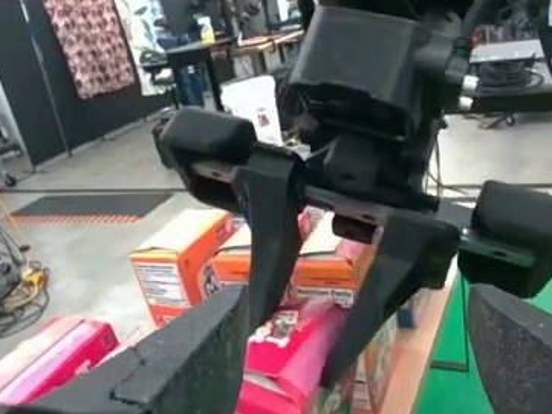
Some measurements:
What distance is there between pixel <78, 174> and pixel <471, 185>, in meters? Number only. 3.73
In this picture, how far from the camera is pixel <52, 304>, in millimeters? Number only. 2712
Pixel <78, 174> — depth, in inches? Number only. 198
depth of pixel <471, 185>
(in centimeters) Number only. 302
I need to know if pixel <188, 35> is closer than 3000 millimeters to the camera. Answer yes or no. no
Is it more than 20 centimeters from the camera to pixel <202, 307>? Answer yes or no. no
